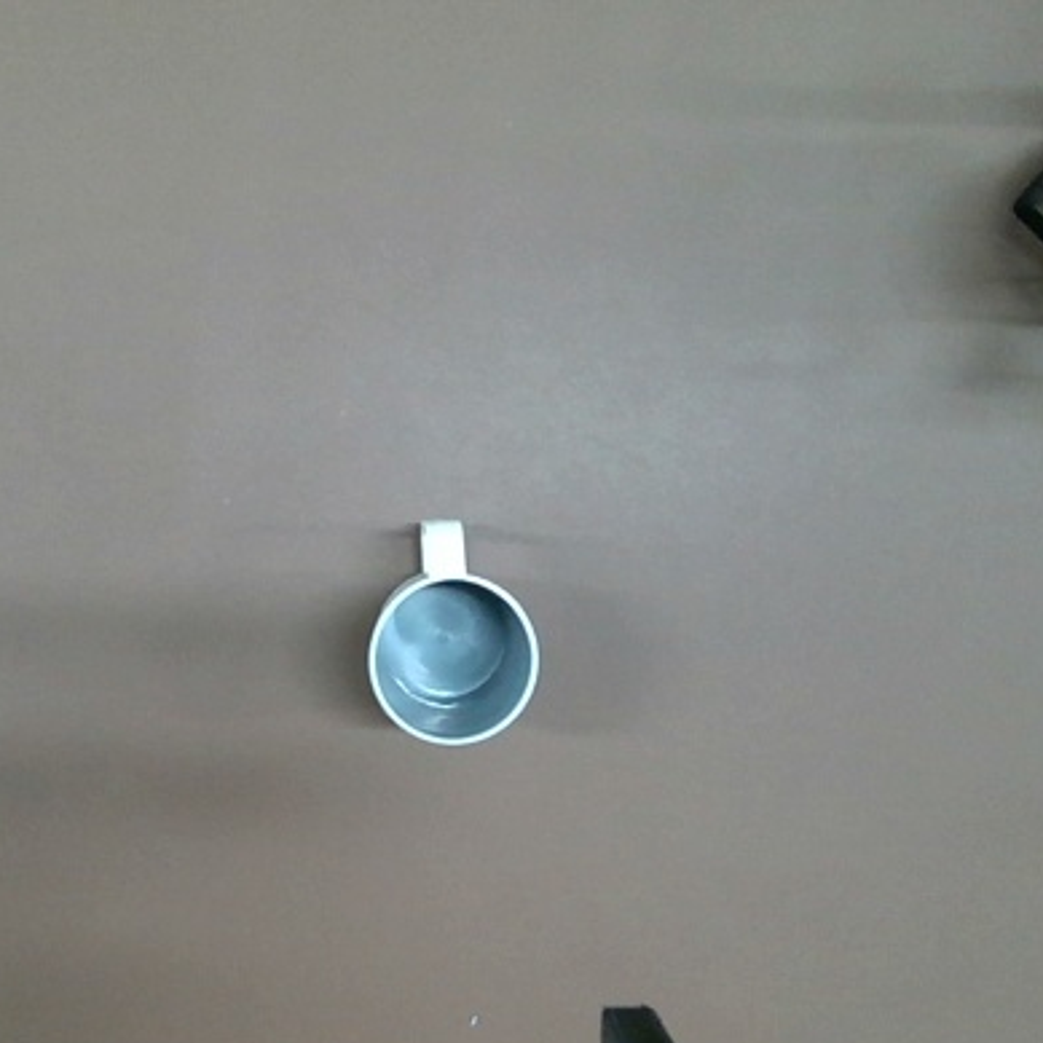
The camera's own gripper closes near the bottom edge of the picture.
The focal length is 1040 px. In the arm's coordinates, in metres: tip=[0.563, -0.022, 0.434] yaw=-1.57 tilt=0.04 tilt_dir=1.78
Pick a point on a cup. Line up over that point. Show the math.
Cup: at (451, 652)
Going straight down, the gripper lands at: (370, 670)
Offset right in the image ≈ 0.044 m
Offset up in the image ≈ 0.003 m
Image right, in the arm's axes = (cos(yaw), sin(yaw)) = (cos(-1.57), sin(-1.57)) = (0.001, -1.000)
Image up, in the arm's axes = (-sin(yaw), cos(yaw)) = (1.000, 0.001)
Move = offset right × image right + offset up × image up = 0.044 × (0.001, -1.000) + 0.003 × (1.000, 0.001) = (0.003, -0.044) m
Target = tip + move = (0.563, -0.022) + (0.003, -0.044) = (0.566, -0.066) m
Distance to move = √(0.003² + (-0.044)²) = 0.044 m
Lined up before the move (within 0.02 m)? 0.044 ≥ 0.02, so no
